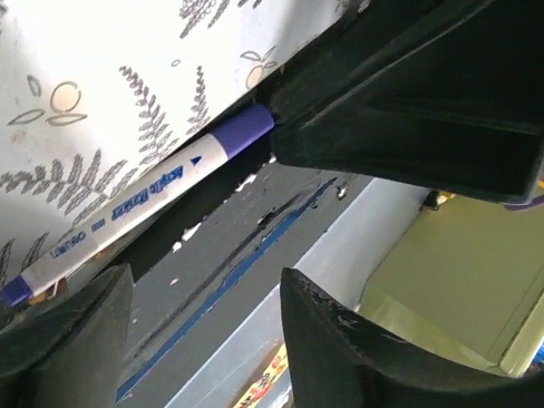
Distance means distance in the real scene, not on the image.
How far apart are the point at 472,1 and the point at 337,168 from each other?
2.45 inches

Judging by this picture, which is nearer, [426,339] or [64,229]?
[64,229]

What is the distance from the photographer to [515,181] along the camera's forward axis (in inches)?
6.12

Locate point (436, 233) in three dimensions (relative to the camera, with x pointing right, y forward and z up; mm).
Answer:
(223, 690, -41)

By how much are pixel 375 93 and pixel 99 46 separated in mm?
89

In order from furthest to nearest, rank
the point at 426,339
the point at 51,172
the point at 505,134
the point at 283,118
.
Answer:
the point at 426,339 → the point at 283,118 → the point at 505,134 → the point at 51,172

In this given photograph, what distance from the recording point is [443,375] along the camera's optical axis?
0.229 ft

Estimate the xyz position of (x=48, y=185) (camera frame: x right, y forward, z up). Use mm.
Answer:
(-52, 107, 4)

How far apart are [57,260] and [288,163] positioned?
0.275ft

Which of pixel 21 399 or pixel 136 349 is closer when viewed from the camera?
pixel 21 399

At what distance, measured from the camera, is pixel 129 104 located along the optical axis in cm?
11.6

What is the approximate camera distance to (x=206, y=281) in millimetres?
213

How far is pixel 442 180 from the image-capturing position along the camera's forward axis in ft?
0.533

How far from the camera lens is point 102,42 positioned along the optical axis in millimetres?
99

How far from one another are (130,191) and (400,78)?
0.091 metres

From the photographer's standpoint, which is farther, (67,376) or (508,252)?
(508,252)

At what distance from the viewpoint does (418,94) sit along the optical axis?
155 mm

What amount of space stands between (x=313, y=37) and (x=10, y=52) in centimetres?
11.7

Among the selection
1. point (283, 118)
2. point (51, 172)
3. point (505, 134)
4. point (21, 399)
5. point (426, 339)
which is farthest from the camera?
point (426, 339)

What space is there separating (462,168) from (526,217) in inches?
23.64

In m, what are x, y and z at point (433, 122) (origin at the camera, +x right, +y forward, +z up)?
(0.050, 0.159, 0.026)

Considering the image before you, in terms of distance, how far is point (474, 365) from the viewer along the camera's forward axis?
61.3cm

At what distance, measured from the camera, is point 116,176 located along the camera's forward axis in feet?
0.413
